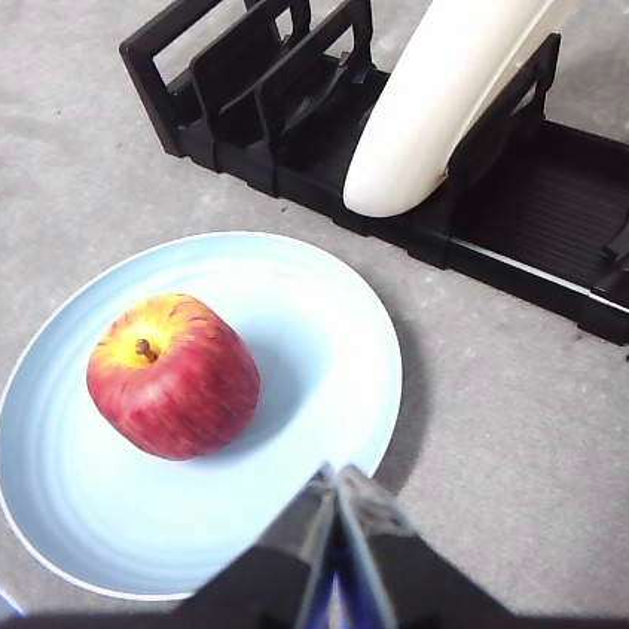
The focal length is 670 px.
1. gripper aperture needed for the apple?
Approximately 7.5 centimeters.
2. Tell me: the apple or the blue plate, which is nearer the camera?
That would be the apple.
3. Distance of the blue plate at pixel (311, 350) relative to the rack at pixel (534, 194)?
~15.7 centimeters
